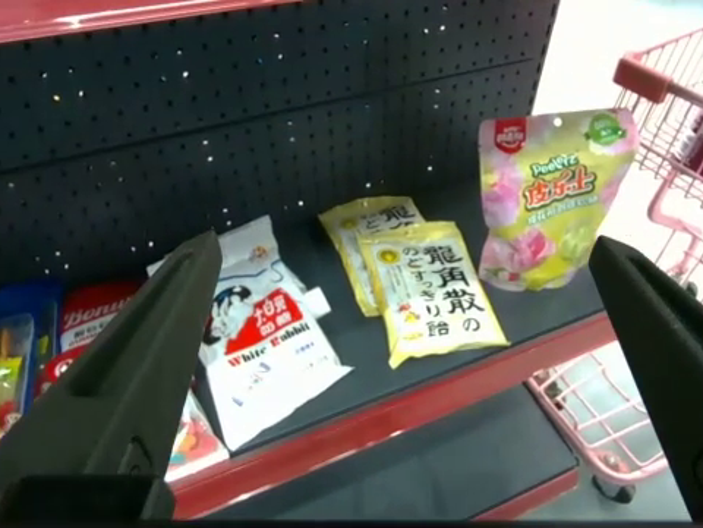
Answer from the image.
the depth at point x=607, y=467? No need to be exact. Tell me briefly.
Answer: Maybe 80cm.
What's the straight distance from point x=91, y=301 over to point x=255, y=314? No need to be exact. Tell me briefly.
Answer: Approximately 22cm.
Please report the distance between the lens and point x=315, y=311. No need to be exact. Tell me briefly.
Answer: About 54cm from the camera.
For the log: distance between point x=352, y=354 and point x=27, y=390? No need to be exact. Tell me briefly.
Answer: 32cm
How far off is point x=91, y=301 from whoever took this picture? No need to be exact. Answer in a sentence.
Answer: I'd say 57cm.
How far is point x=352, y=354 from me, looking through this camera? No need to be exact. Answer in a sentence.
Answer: It's roughly 51cm from the lens.
